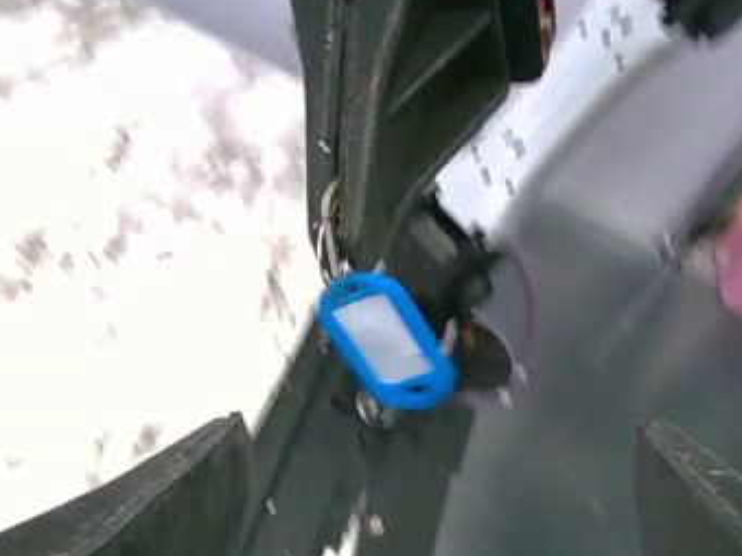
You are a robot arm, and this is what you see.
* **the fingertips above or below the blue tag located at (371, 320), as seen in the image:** below
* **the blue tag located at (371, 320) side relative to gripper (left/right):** left
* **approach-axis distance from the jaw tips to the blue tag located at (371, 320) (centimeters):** 5.1
